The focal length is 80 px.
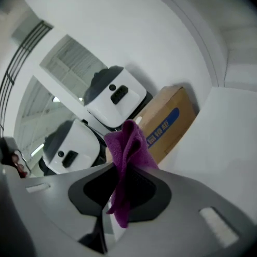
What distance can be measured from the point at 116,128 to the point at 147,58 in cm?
61.2

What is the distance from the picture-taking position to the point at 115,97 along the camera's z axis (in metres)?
0.559

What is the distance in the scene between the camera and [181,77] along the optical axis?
39.2 cm

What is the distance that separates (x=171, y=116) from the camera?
0.389m

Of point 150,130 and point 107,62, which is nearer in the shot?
point 150,130

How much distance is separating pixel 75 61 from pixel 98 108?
2.703 meters

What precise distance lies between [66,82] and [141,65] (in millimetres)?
3107

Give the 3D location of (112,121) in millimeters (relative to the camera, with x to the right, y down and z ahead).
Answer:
(-137, -60, 631)

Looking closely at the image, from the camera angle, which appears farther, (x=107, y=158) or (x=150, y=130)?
(x=107, y=158)

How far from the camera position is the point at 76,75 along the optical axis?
7.522ft

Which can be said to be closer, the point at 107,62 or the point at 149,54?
the point at 149,54

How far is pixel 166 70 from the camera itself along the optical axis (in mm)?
435

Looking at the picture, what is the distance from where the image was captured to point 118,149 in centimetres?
9.6

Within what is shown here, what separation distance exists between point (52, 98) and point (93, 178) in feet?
12.860

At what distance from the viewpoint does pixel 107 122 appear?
657 millimetres

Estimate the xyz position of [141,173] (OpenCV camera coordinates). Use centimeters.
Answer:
(1.4, 4.7, 7.6)

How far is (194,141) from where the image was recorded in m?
0.107

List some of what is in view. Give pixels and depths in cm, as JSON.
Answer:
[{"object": "cloth", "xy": [126, 152], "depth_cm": 9.6}]
